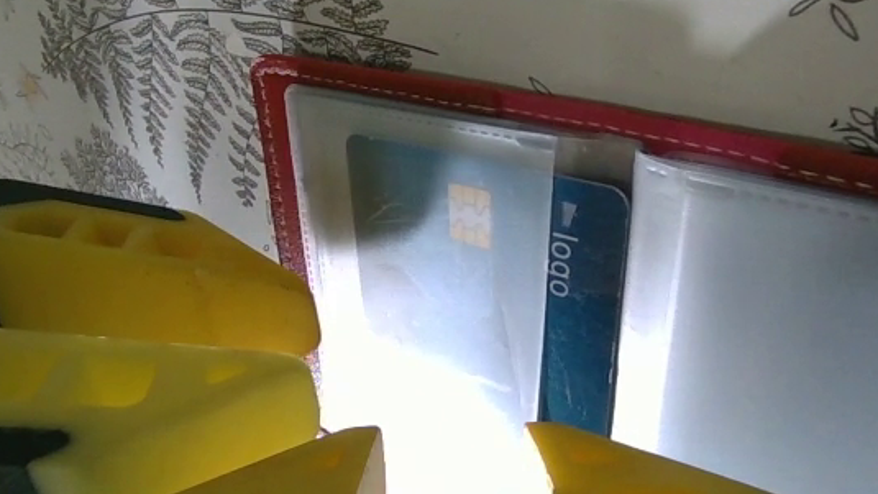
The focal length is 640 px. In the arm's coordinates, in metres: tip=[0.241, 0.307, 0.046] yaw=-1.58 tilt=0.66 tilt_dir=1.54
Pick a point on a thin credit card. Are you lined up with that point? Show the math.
Thin credit card: at (589, 210)
Going straight down, the gripper lands at: (544, 365)
Offset right in the picture ≈ 0.007 m
Offset up in the picture ≈ 0.032 m
Picture right, in the arm's axes = (cos(yaw), sin(yaw)) = (cos(-1.58), sin(-1.58)) = (-0.009, -1.000)
Picture up, in the arm's axes = (-sin(yaw), cos(yaw)) = (1.000, -0.009)
Move = offset right × picture right + offset up × picture up = 0.007 × (-0.009, -1.000) + 0.032 × (1.000, -0.009) = (0.032, -0.007) m
Goal = tip + move = (0.241, 0.307) + (0.032, -0.007) = (0.273, 0.300) m
Length of the move = √(0.032² + (-0.007)²) = 0.033 m
Lined up (within 0.02 m)? 0.033 ≥ 0.02, so no
